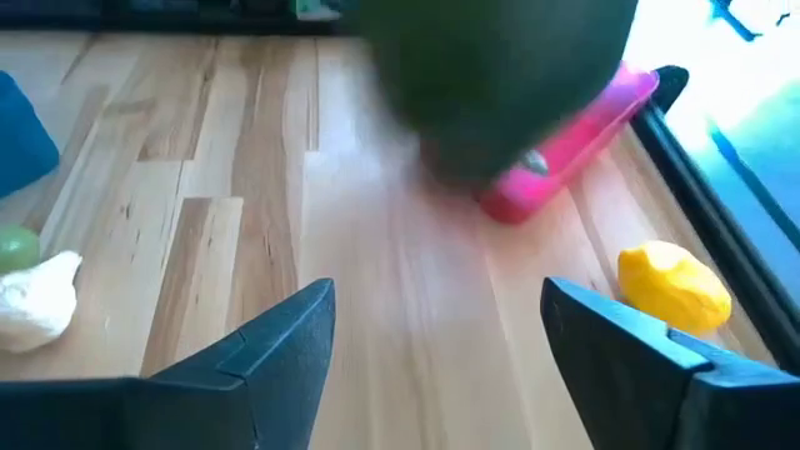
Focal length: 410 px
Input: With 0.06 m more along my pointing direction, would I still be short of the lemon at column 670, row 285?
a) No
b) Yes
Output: b
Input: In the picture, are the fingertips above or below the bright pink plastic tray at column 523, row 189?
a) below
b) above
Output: a
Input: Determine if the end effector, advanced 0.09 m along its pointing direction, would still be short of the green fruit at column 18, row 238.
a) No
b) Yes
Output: b
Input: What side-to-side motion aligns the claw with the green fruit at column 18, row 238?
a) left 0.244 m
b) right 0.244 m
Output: a
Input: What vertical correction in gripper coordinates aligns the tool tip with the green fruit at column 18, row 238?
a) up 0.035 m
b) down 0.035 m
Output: b
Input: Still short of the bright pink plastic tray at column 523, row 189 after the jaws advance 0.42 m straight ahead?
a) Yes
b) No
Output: b
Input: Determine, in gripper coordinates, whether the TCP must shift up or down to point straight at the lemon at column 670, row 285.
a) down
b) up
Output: a
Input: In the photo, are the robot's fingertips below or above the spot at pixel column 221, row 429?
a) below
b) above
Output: b
